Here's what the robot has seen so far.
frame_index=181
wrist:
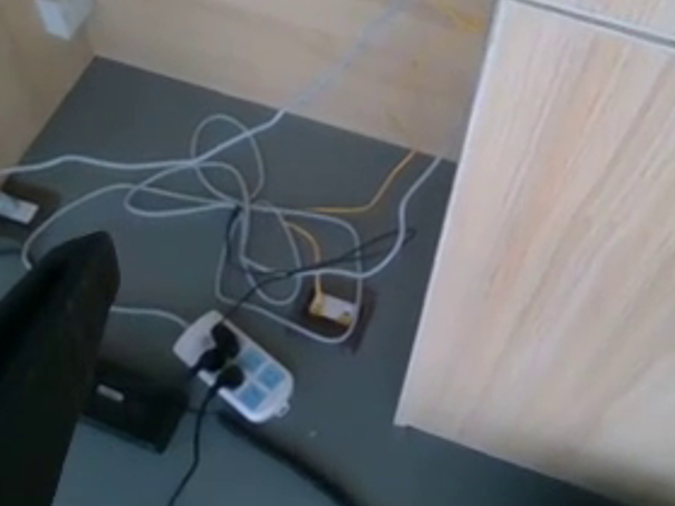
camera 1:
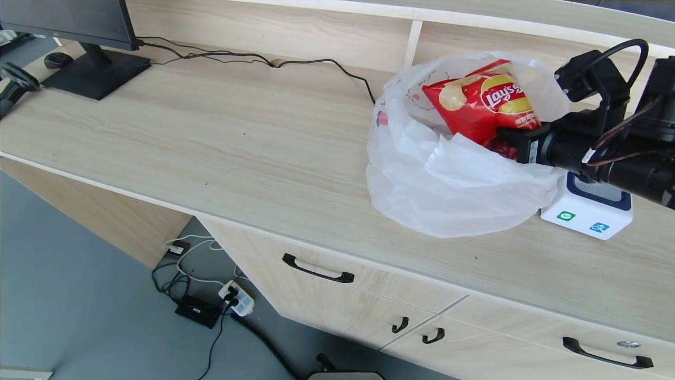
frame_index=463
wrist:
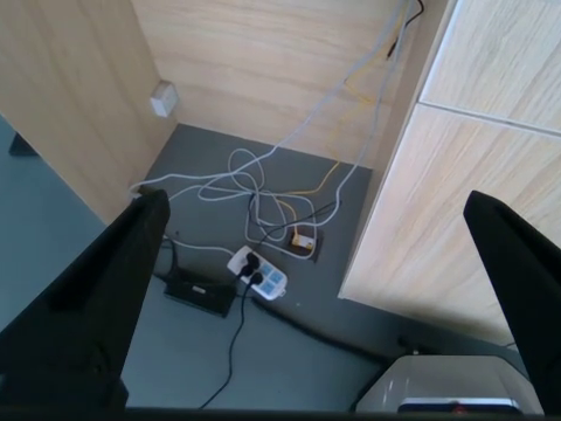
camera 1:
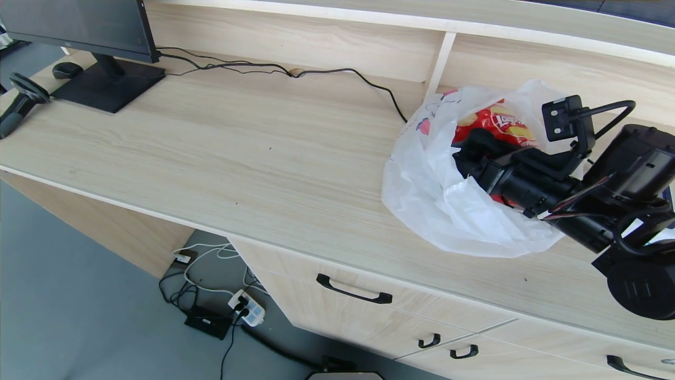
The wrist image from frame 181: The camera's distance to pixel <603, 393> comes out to 0.74 metres.
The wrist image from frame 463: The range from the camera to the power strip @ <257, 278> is 1.02 metres.
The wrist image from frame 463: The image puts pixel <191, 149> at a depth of 1.23 metres.
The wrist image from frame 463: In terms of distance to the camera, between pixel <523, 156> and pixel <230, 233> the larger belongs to pixel <230, 233>.
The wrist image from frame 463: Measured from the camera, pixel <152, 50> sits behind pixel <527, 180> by 0.61 metres.
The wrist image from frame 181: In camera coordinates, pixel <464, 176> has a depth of 0.56 metres.
